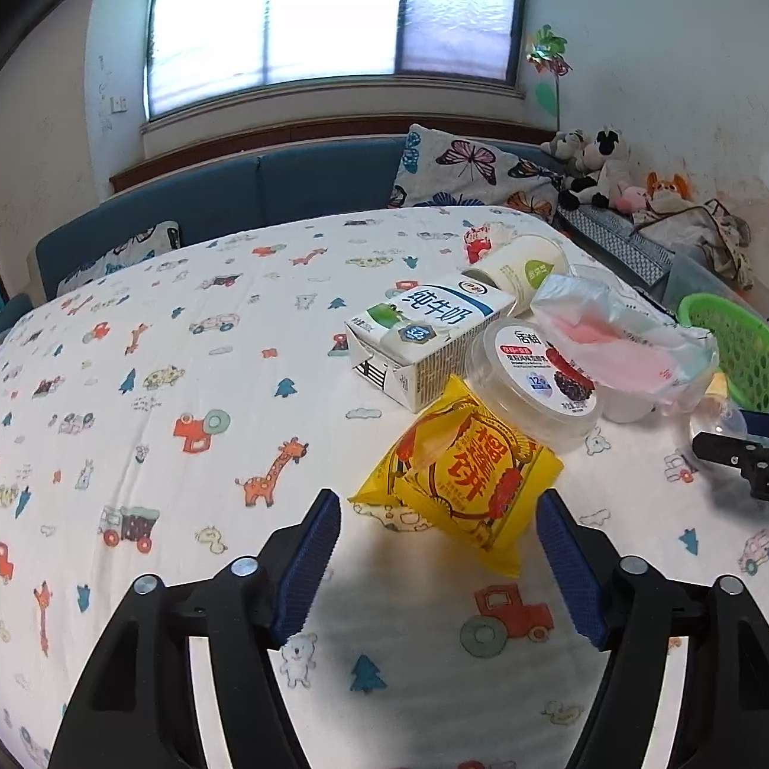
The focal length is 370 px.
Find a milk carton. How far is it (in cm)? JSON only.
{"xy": [425, 338], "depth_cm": 20.9}
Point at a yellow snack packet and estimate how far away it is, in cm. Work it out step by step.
Location: (467, 480)
Endpoints: (400, 437), (524, 535)
Apparent size = √((524 - 400)² + (535 - 437)²) = 158 px
Actual size ≈ 6.9 cm
Depth = focal length · actual size / apparent size = 370 · 6.9 / 158 = 16.2 cm
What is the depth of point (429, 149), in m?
0.974
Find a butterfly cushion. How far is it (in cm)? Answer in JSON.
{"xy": [472, 172], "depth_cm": 101.9}
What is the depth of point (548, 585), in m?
0.157
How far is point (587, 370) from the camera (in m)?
0.203
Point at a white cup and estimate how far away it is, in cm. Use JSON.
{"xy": [520, 267], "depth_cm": 26.8}
